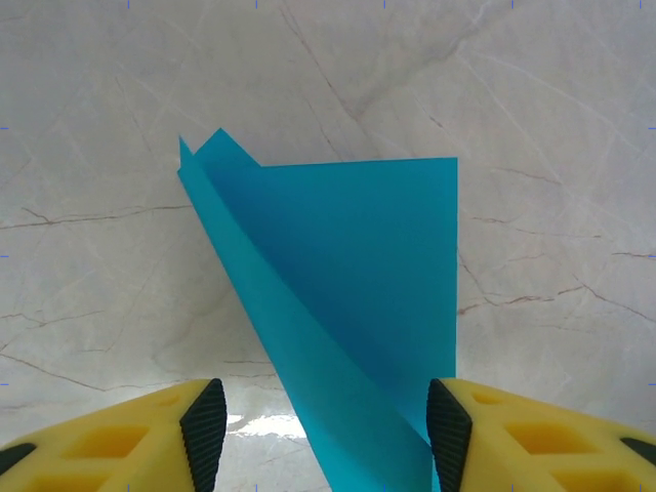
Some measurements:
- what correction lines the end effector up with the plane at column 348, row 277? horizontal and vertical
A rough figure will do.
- 0.01 m right, 0.01 m up.
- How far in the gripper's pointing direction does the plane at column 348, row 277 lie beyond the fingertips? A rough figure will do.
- 0.04 m.
